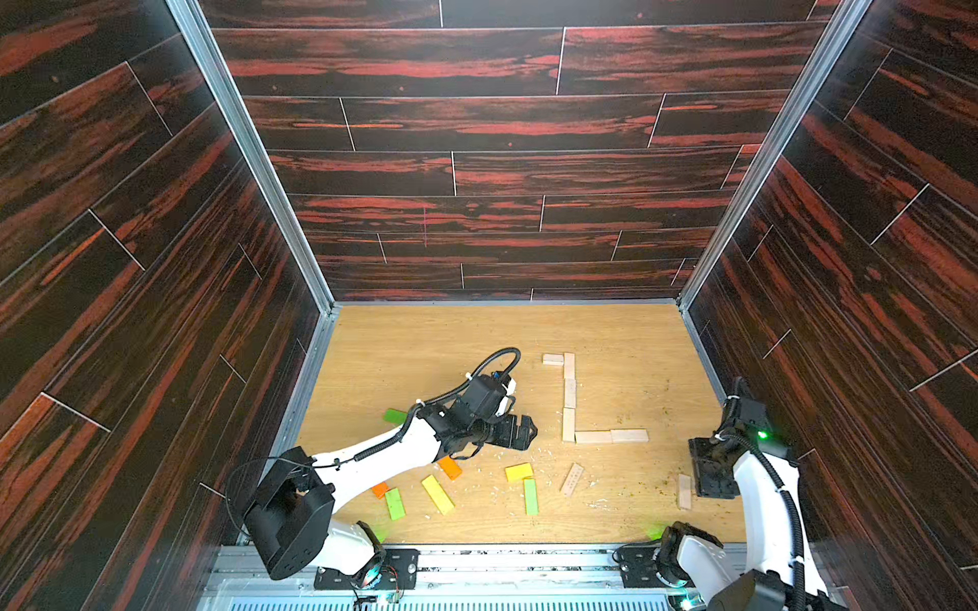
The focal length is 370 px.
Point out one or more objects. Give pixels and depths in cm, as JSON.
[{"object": "natural wood block printed", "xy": [573, 479], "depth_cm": 85.2}, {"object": "natural wood block diagonal", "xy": [591, 437], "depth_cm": 91.5}, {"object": "natural wood block neck", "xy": [570, 388], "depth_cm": 100.6}, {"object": "natural wood block body", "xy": [569, 413], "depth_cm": 96.0}, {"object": "short yellow block", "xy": [520, 472], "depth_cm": 86.6}, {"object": "yellow block", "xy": [433, 488], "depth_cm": 84.4}]
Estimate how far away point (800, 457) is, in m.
0.797
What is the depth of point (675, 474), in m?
0.871
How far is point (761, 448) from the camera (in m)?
0.526
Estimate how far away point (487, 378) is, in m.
0.665
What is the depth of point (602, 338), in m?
1.130
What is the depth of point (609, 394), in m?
1.010
